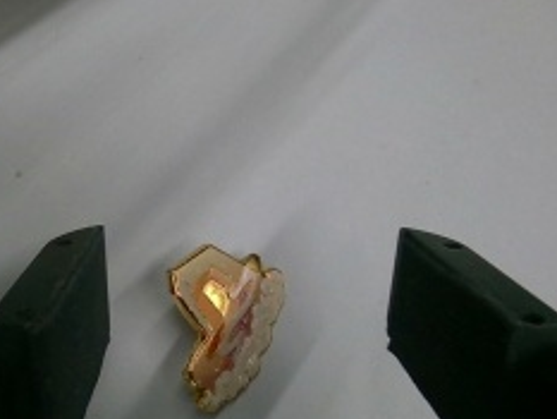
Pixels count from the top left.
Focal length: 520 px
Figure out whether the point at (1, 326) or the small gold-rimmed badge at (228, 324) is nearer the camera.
I'd say the point at (1, 326).
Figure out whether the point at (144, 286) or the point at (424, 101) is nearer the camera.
I'd say the point at (144, 286).
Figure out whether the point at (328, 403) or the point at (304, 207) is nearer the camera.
I'd say the point at (328, 403).
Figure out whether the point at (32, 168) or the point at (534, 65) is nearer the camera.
I'd say the point at (32, 168).
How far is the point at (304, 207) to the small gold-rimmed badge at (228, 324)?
4.7 cm or so.
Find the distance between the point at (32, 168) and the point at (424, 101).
Somewhere around 13.5 cm.
